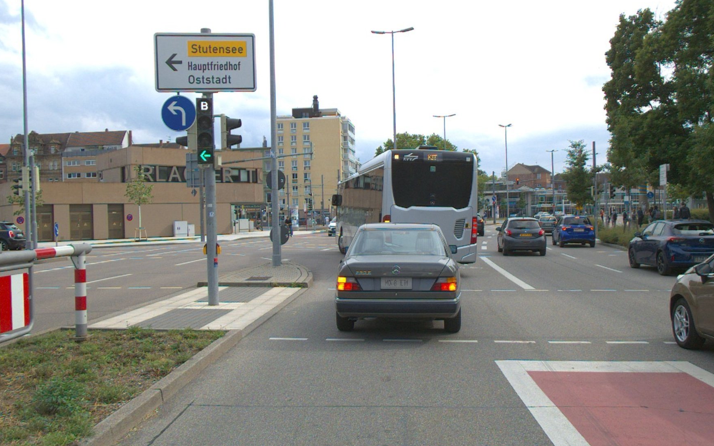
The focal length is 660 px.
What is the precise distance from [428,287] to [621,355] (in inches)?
89.7

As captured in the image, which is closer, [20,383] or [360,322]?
[20,383]

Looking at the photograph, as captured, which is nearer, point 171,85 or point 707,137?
point 171,85

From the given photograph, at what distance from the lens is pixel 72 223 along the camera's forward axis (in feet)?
178

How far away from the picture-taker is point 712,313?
708 cm

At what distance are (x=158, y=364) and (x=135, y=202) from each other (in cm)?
5348

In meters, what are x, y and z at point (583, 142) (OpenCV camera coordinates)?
(17.24, -5.85, 49.77)

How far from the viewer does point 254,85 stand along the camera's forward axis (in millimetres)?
11423

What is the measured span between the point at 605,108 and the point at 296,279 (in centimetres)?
4586

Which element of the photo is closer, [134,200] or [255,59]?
[255,59]

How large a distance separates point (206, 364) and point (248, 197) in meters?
58.1

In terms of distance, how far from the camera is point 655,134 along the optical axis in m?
44.8

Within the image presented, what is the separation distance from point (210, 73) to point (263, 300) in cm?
402

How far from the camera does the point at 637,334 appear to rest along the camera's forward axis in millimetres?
8677

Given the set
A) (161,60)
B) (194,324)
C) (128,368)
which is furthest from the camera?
(161,60)

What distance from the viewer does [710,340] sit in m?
7.18

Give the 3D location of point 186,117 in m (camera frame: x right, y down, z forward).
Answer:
(-2.93, -1.73, 11.40)

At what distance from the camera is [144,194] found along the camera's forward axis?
51.2 metres

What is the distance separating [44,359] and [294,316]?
4.25 metres

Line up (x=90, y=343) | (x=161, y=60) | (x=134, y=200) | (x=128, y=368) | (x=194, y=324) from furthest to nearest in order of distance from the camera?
(x=134, y=200), (x=161, y=60), (x=194, y=324), (x=90, y=343), (x=128, y=368)

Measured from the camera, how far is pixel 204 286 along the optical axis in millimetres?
14632

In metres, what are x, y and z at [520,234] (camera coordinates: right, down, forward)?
(6.26, 0.40, 25.04)

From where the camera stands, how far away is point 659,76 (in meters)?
46.7
